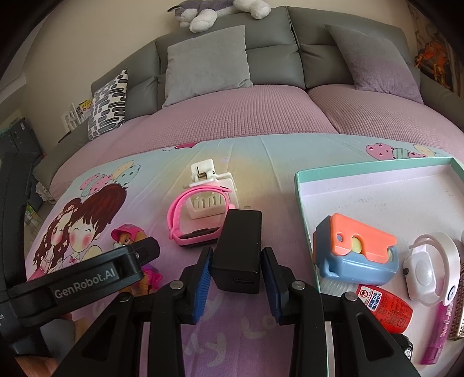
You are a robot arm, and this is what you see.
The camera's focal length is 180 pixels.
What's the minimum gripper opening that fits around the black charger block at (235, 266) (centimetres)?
About 2.8 cm.
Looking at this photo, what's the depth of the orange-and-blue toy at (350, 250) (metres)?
About 0.079 m.
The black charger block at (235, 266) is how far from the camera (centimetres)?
About 10.0 cm.
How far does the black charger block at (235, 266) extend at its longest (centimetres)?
About 6.0 cm.
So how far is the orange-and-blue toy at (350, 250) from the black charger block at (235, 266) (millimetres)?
About 66 mm.
